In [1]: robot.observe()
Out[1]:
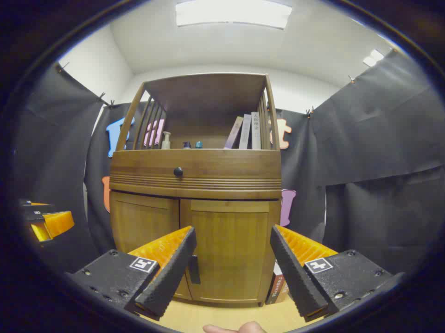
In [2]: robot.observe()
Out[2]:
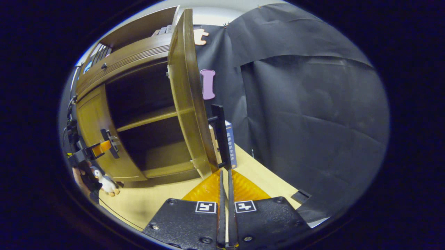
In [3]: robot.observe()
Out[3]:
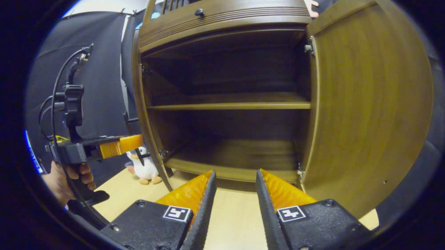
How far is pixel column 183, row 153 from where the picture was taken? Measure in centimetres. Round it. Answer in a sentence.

Pixel column 183, row 153 sits about 65 cm away.

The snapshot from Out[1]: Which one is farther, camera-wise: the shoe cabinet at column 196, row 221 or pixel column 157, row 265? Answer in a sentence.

The shoe cabinet at column 196, row 221 is more distant.

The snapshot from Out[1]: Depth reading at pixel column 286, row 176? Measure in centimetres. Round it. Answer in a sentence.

It's about 97 cm away.

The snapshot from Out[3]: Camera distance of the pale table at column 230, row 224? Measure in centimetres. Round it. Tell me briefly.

Maybe 37 cm.

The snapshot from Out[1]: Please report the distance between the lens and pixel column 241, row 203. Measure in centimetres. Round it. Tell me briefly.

Around 36 cm.

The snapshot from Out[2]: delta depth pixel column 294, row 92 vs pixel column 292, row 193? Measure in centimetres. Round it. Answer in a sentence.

Pixel column 294, row 92 is farther by 20 cm.

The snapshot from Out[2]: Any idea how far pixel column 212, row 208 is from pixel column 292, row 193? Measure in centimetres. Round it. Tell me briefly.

Around 45 cm, point to point.

